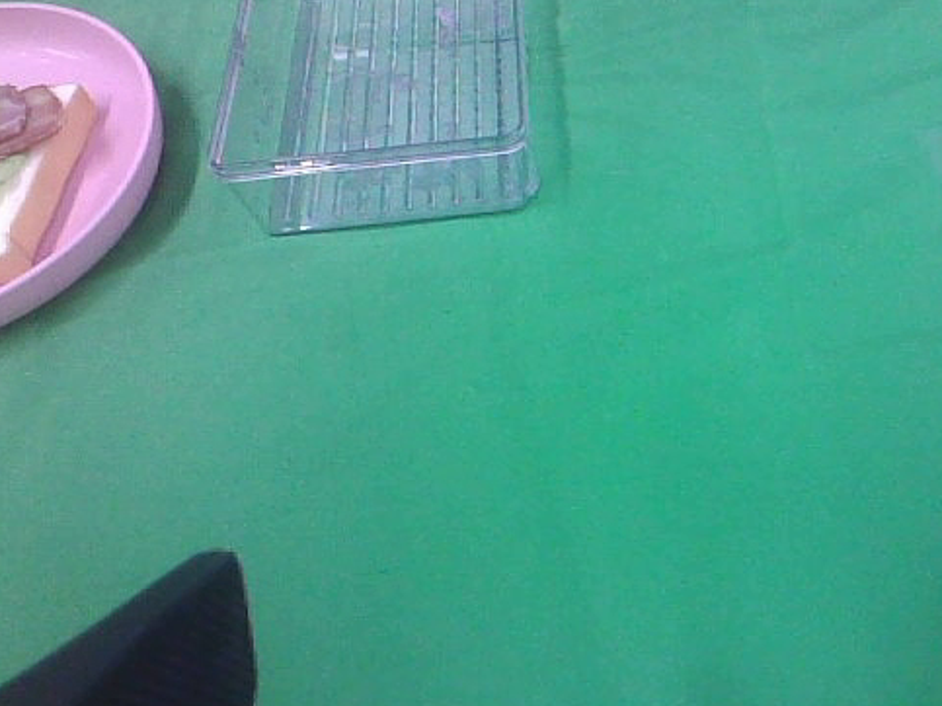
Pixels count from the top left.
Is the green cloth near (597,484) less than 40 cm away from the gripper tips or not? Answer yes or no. yes
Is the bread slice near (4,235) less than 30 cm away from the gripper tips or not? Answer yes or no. no
